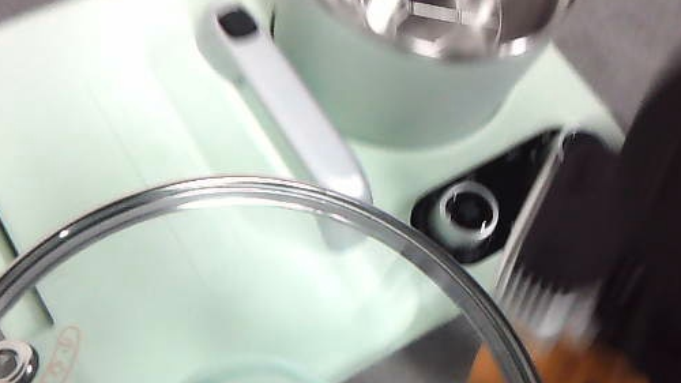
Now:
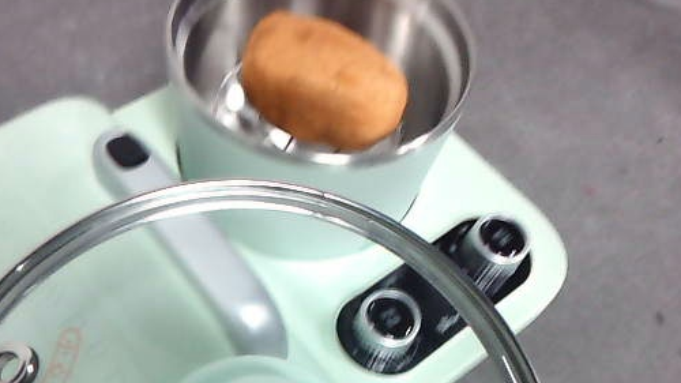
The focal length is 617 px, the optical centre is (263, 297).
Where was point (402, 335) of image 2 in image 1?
[477, 229]
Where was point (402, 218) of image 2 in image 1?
[487, 120]
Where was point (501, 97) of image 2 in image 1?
[597, 11]
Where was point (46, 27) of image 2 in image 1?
out of view
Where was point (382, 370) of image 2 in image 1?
[449, 262]
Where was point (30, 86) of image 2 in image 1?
out of view
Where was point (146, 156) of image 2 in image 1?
[255, 26]
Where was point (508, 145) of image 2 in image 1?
[597, 61]
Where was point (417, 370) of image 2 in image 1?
[482, 267]
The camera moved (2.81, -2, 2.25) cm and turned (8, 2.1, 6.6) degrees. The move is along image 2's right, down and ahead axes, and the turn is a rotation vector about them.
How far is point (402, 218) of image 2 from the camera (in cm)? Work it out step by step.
Same point in image 1: (487, 120)
Lens distortion: small
With the camera's turn undone = (487, 120) rotated by (-8, -2.1, -6.6) degrees = (439, 190)
Parallax in x = 439 - 402 = 37 px
Pixels from centre = 439 - 263 = 176 px
Depth = (focal length · move right - pixels from centre · move ahead) / parallax = (617 · 2.81 - 176 · 2.25) / 37 = (1733.77 - 396) / 37 = 1337.77 / 37 = 36.2 cm
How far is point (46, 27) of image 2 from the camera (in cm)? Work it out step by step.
Same point in image 1: out of view, so can't triangulate
Depth ≈ 51.0 cm
